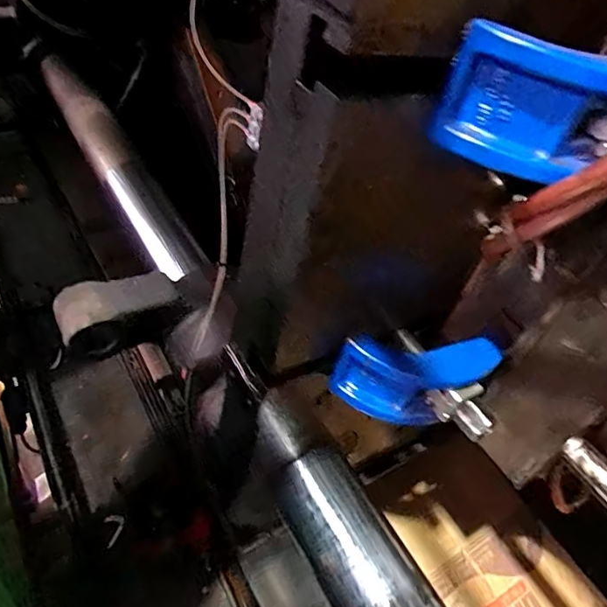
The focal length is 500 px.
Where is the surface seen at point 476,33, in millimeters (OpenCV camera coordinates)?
(100, -156, 281)

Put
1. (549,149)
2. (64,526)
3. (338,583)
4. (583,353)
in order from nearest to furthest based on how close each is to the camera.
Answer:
(549,149) < (583,353) < (338,583) < (64,526)

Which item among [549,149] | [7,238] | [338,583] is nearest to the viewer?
[549,149]

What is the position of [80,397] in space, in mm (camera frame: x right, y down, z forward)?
(-407, 172, 923)

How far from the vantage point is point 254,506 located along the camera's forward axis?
2.410ft

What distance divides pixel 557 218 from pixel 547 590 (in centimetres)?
105.8

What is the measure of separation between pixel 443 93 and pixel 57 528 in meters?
0.757

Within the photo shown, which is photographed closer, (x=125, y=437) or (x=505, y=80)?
(x=505, y=80)

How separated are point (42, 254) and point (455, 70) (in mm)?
1278

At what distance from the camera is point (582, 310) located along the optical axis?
1.457 ft

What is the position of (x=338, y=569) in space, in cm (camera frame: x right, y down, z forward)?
(4.0, 30.7, 57.1)

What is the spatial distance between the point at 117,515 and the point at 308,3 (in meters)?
0.767

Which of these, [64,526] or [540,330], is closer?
[540,330]

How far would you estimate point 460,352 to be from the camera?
482 millimetres

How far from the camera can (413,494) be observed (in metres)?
1.201

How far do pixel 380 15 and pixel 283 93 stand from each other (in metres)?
0.093

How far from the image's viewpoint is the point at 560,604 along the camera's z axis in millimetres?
1035

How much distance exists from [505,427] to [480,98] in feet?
1.269

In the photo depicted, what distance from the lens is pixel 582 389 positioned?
463 mm

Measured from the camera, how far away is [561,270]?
44.8 cm

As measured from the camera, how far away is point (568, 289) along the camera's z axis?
1.474ft

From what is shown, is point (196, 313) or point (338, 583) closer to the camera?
point (338, 583)

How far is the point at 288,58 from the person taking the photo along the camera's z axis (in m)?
0.313
